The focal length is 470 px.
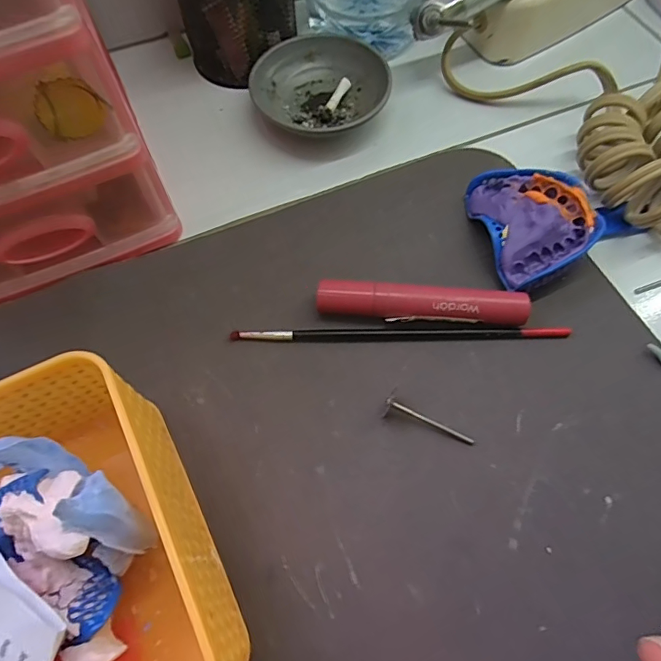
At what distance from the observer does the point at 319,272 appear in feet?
0.882

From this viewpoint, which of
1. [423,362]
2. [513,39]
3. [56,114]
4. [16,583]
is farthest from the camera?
[513,39]

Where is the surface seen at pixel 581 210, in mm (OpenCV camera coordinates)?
(135, -65, 256)

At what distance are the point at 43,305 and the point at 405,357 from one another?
20.0 centimetres

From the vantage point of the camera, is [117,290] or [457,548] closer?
[457,548]

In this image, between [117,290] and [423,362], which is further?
[117,290]

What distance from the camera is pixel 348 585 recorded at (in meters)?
0.196

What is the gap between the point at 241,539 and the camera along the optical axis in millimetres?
205

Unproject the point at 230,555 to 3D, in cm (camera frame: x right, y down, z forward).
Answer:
(-4.3, 9.6, 20.1)

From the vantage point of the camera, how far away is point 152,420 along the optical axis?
206mm

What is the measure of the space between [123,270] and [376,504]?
0.619 ft

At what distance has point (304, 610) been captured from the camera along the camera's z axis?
19.3 centimetres

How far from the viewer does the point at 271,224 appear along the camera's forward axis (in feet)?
0.932

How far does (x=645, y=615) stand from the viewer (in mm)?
188

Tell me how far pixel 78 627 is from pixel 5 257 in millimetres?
175

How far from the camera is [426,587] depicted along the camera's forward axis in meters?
0.197

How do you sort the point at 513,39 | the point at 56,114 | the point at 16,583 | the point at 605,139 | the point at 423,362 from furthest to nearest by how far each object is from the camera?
the point at 513,39
the point at 605,139
the point at 423,362
the point at 56,114
the point at 16,583

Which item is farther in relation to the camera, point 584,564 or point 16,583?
point 584,564

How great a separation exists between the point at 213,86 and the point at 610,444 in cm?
33.2

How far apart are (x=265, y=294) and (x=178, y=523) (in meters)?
0.130

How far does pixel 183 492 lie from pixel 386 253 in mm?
163

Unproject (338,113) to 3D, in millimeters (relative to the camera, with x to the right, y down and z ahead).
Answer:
(5, -143, 312)

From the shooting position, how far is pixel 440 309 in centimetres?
23.7
